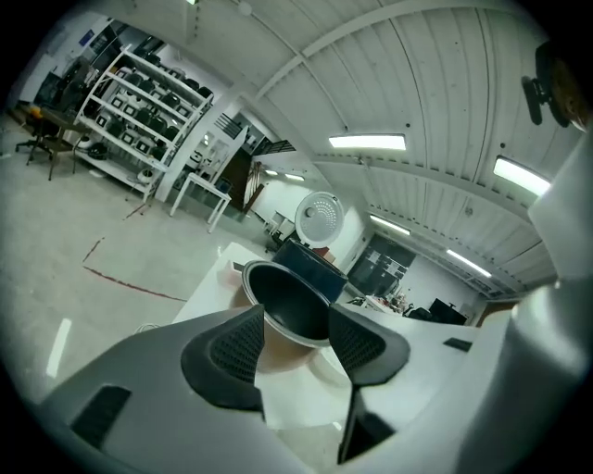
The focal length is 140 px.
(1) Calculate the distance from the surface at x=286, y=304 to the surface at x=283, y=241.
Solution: It comes to 3.38 meters.
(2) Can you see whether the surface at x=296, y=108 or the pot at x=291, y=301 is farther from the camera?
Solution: The farther one is the surface at x=296, y=108.
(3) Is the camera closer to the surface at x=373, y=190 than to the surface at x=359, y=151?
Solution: No
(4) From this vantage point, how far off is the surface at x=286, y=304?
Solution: The depth is 0.34 meters.
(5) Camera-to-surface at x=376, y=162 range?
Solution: Roughly 2.18 meters.
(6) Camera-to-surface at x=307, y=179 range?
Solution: Depth: 4.84 meters.
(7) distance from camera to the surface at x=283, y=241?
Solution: Roughly 3.71 meters from the viewpoint.
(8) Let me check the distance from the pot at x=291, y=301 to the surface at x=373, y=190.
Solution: About 3.63 meters apart.
